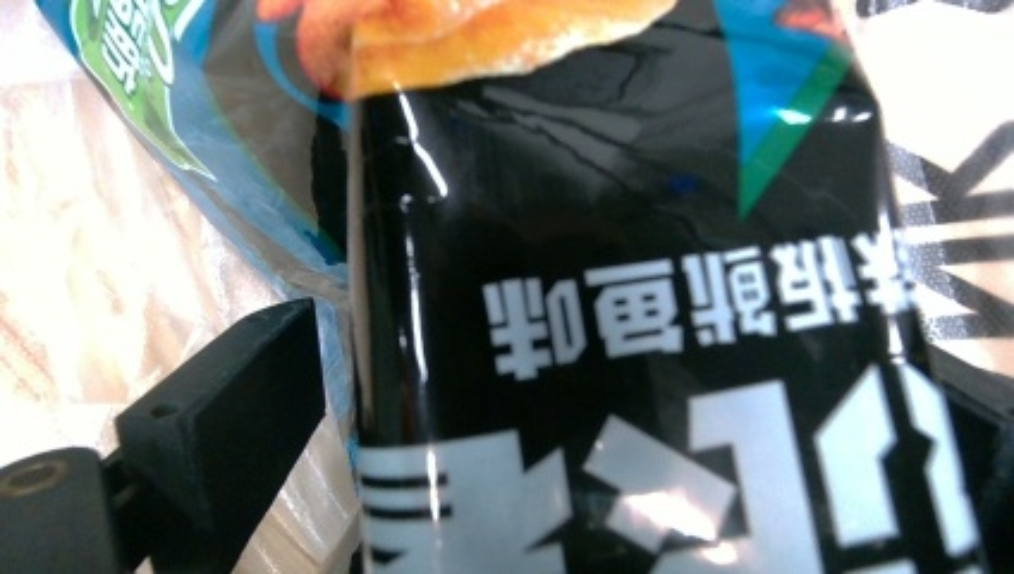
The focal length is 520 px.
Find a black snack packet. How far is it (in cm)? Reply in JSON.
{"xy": [654, 405], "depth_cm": 3.5}
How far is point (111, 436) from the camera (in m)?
0.123
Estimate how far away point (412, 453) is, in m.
0.034
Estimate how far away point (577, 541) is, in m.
0.033
